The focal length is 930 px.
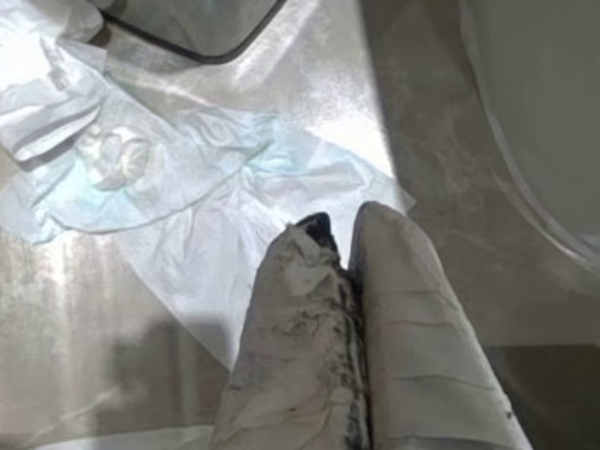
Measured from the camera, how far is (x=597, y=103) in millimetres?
575

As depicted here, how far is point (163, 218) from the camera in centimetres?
61.0

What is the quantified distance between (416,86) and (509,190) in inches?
3.60

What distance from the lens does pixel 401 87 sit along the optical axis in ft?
2.074

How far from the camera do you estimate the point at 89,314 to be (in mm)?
612

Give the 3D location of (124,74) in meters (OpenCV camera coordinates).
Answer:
(-0.113, -0.096, 0.606)

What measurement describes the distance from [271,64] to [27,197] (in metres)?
0.182

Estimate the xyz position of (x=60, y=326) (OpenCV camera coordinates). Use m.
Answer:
(-0.159, 0.067, 0.610)

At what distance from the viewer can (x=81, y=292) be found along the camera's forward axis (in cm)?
61.3

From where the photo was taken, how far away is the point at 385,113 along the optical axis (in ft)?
2.065

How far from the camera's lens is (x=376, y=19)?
638 millimetres

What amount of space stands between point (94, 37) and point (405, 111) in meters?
0.207

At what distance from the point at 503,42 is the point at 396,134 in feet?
0.294

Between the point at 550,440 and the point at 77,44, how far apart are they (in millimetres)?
392

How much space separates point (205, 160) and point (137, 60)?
8.0 centimetres

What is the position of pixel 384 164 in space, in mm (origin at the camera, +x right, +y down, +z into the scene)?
(54, -39, 624)

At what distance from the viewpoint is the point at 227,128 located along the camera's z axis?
24.28 inches

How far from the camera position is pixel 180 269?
0.612 metres
